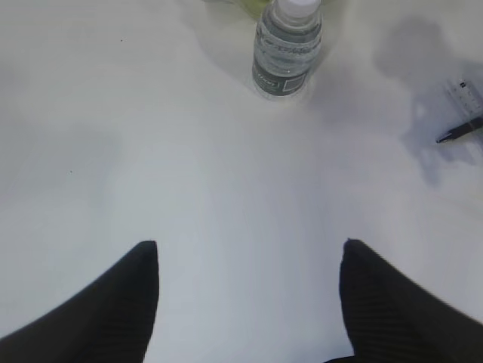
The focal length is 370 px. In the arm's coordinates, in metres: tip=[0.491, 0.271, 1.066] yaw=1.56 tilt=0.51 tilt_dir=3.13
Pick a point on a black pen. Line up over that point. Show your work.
Black pen: pixel (456, 132)
Going straight down, the gripper lands at: (244, 237)
Offset right in the picture: about 0.236 m
Offset up in the picture: about 0.120 m
Picture right, in the arm's axes = (cos(yaw), sin(yaw)) = (cos(1.56), sin(1.56)) = (0.011, 1.000)
Picture up, in the arm's axes = (-sin(yaw), cos(yaw)) = (-1.000, 0.011)
Move = offset right * picture right + offset up * picture up = 0.236 * (0.011, 1.000) + 0.120 * (-1.000, 0.011) = (-0.117, 0.237) m
Goal = tip + move = (0.491, 0.271) + (-0.117, 0.237) = (0.374, 0.508) m
Length of the move = sqrt((-0.117)^2 + 0.237^2) = 0.264 m
Already lined up (within 0.02 m)? 0.264 >= 0.02, so no
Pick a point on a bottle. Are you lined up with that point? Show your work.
Bottle: pixel (289, 28)
Going straight down, the gripper lands at: (244, 237)
Offset right in the picture: about 0.032 m
Offset up in the picture: about 0.166 m
Picture right, in the arm's axes = (cos(yaw), sin(yaw)) = (cos(1.56), sin(1.56)) = (0.011, 1.000)
Picture up, in the arm's axes = (-sin(yaw), cos(yaw)) = (-1.000, 0.011)
Move = offset right * picture right + offset up * picture up = 0.032 * (0.011, 1.000) + 0.166 * (-1.000, 0.011) = (-0.166, 0.034) m
Goal = tip + move = (0.491, 0.271) + (-0.166, 0.034) = (0.325, 0.305) m
Length of the move = sqrt((-0.166)^2 + 0.034^2) = 0.169 m
Lined up (within 0.02 m)? 0.169 >= 0.02, so no
